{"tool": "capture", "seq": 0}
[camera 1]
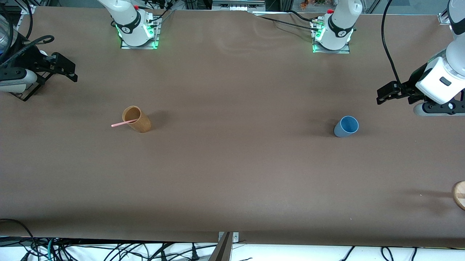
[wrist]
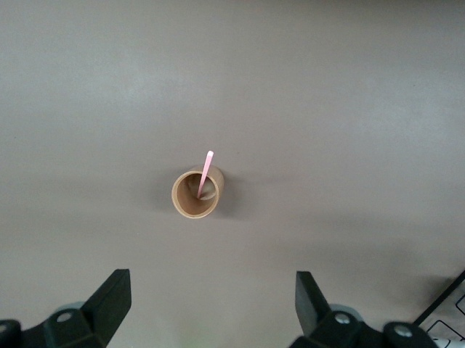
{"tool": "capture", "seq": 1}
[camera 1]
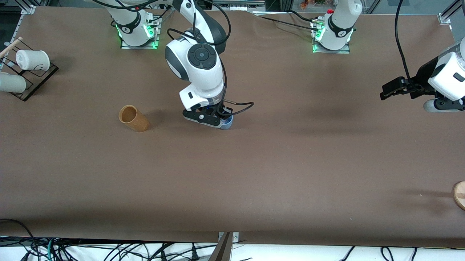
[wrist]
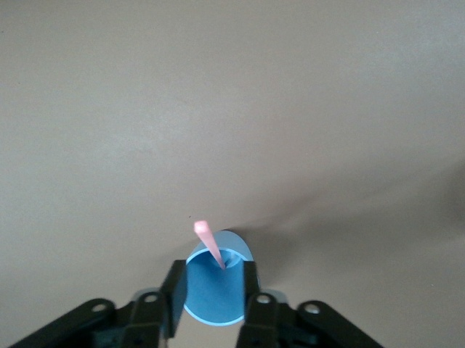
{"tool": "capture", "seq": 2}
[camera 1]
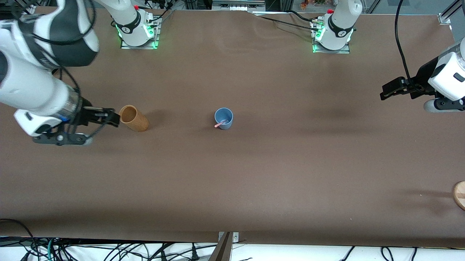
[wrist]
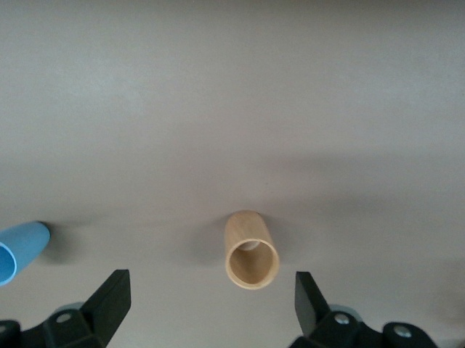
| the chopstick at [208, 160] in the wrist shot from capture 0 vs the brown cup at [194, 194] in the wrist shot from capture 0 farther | the brown cup |
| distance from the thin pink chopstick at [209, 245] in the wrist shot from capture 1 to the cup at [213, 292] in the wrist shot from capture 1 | 11.3 cm |
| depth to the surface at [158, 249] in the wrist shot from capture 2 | 53.9 cm |
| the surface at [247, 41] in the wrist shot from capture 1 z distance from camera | 34.7 cm |
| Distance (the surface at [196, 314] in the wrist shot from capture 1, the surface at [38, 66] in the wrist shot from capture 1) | 35.8 cm |
